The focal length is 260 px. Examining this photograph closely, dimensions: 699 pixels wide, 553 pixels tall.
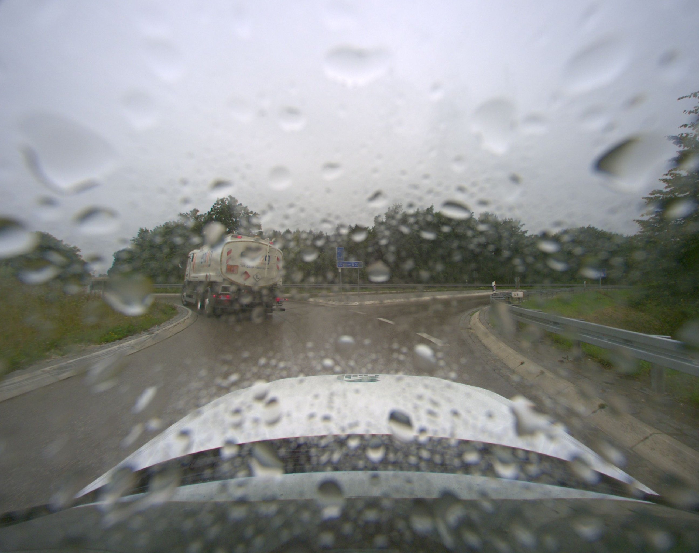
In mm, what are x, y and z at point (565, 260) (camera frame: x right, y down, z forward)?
(42497, -2855, 52714)

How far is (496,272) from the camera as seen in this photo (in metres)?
46.0

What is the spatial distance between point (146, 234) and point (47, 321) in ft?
194

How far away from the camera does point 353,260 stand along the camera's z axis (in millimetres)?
18406

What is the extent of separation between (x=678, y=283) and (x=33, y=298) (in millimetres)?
17890

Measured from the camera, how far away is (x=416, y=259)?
38.0m

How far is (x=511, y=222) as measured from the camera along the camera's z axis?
150ft

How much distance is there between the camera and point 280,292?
32.9 feet

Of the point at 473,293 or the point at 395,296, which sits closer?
the point at 395,296

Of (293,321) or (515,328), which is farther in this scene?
(293,321)

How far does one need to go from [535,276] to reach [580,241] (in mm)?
15437

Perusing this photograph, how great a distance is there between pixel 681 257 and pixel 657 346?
122 inches

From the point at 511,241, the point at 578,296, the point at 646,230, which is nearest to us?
the point at 646,230

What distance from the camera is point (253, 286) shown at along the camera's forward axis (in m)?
9.52

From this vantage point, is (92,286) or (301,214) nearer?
(301,214)

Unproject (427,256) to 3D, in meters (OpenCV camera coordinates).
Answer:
(11.07, -2.68, 39.65)

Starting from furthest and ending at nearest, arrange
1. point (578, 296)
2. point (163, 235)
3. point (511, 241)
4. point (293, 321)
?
point (163, 235) → point (511, 241) → point (578, 296) → point (293, 321)

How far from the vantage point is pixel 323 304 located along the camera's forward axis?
57.9 feet

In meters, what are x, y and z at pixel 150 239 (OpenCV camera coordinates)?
(-35.55, -6.09, 45.60)

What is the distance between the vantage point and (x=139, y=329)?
668 cm

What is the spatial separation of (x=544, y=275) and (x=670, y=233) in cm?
5968

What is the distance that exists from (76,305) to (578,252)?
237 ft

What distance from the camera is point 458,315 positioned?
11.0m
